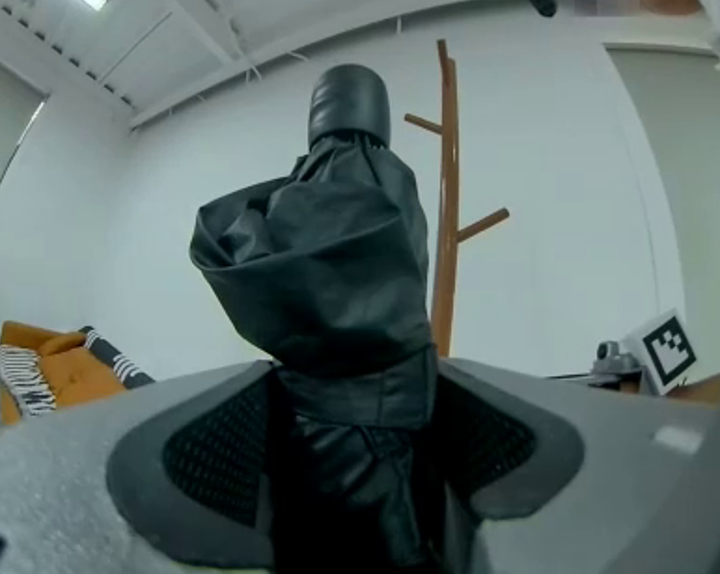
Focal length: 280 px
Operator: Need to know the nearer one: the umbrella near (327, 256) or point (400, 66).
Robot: Going with the umbrella near (327, 256).
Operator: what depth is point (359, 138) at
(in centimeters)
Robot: Maybe 11.2 cm.
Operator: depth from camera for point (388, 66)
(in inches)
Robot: The depth is 45.8 in.
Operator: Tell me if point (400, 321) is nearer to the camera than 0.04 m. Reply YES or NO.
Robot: NO
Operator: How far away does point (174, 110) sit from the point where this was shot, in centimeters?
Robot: Maybe 215.8 cm.
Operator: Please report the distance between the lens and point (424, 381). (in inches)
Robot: Roughly 4.2 in.
